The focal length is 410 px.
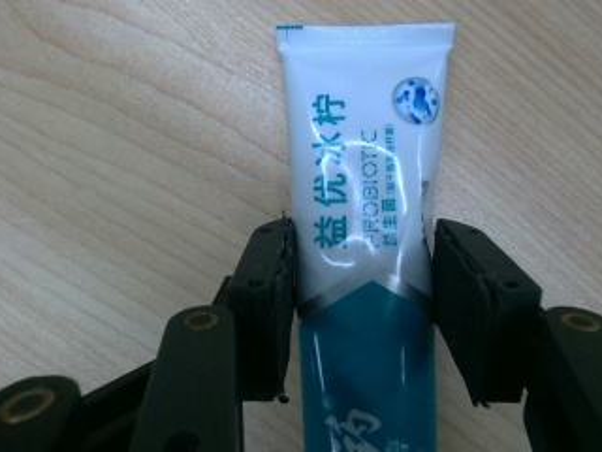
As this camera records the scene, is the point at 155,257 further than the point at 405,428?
Yes

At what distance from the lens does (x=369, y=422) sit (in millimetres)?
79

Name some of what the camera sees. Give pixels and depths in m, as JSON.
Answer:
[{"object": "tube", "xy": [367, 142], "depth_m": 0.084}]

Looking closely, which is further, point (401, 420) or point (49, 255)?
point (49, 255)

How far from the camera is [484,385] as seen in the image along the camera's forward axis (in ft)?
0.229

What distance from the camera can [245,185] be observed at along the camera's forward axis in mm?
116

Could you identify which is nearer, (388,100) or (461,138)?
(388,100)

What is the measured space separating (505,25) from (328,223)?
79 mm

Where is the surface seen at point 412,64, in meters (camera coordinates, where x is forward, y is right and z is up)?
(0.085, 0.024, 0.034)

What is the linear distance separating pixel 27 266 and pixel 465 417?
13.2cm

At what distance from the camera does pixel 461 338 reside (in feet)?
0.251

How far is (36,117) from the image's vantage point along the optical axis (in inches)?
4.73

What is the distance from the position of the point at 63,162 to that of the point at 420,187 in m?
0.099

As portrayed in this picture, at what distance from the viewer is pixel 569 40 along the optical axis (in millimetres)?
107

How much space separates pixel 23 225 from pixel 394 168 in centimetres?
10.6

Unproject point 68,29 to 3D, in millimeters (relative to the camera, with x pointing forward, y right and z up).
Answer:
(119, -65, 55)

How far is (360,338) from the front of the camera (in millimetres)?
80

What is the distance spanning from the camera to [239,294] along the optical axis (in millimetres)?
70
